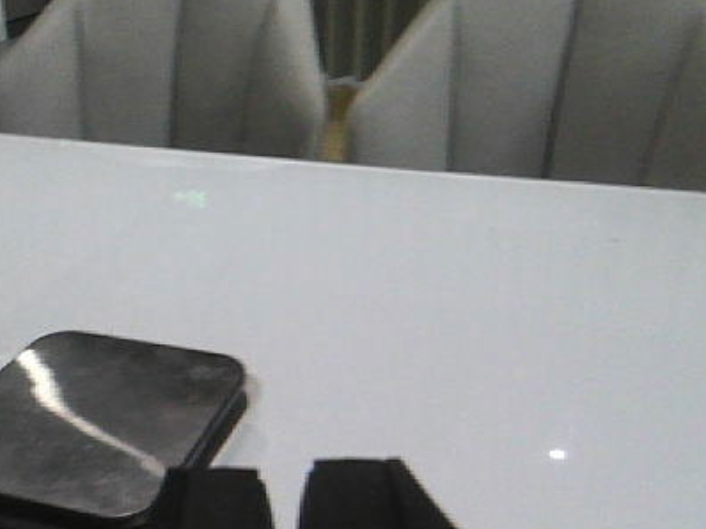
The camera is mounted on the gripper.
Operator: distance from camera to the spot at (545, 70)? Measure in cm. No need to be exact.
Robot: 115 centimetres, roughly.
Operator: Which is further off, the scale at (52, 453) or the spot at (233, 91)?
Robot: Probably the spot at (233, 91).
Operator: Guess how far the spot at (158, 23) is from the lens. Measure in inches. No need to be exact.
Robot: 49 inches, roughly.
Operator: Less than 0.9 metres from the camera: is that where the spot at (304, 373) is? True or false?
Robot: true
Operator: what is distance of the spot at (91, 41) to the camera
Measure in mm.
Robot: The camera is 1226 millimetres from the spot at (91, 41).
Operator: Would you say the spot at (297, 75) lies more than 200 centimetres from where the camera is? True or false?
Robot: false
